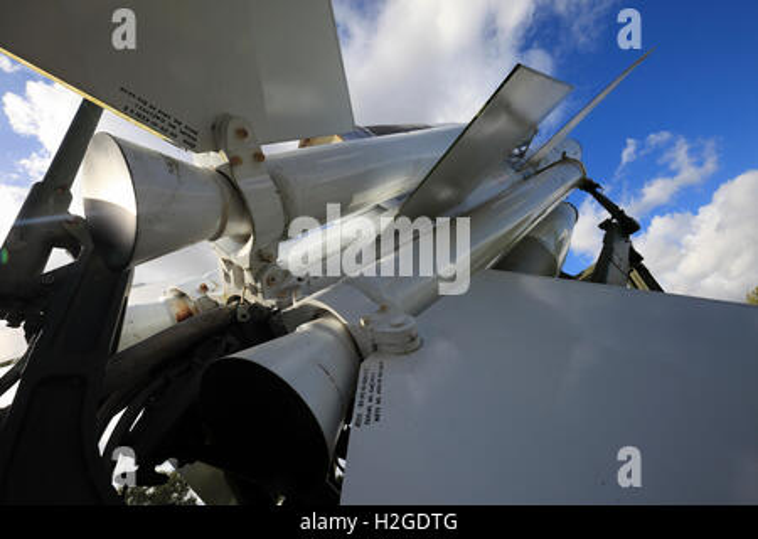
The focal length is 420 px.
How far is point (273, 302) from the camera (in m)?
1.360
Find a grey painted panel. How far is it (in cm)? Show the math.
Pixel: (487, 140)
Edges: (411, 218), (549, 78)
Span in the image = sqrt((549 - 411)^2 + (218 - 78)^2) = 197 px
Real span ≈ 73.9 cm
Depth = focal length * real span / span in the image = 420 * 73.9 / 197 = 157.6 cm
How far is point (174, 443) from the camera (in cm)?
104.1
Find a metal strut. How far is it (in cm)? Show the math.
Pixel: (619, 246)
Edges: (588, 179), (635, 287)
Span in the image = sqrt((635 - 588)^2 + (287 - 179)^2) = 118 px
Real span ≈ 90.6 cm
Depth = focal length * real span / span in the image = 420 * 90.6 / 118 = 322.5 cm
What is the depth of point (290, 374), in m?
0.862
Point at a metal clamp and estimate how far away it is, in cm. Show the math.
Pixel: (263, 219)
Edges: (238, 118), (265, 302)
Span in the image = sqrt((265 - 238)^2 + (302 - 118)^2) = 186 px
Real span ≈ 51.4 cm
Depth = focal length * real span / span in the image = 420 * 51.4 / 186 = 116.1 cm
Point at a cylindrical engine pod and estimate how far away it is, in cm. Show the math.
Pixel: (282, 405)
Edges: (233, 470), (341, 324)
Span in the image = sqrt((341 - 233)^2 + (470 - 324)^2) = 182 px
Real span ≈ 40.1 cm
Depth = focal length * real span / span in the image = 420 * 40.1 / 182 = 92.5 cm
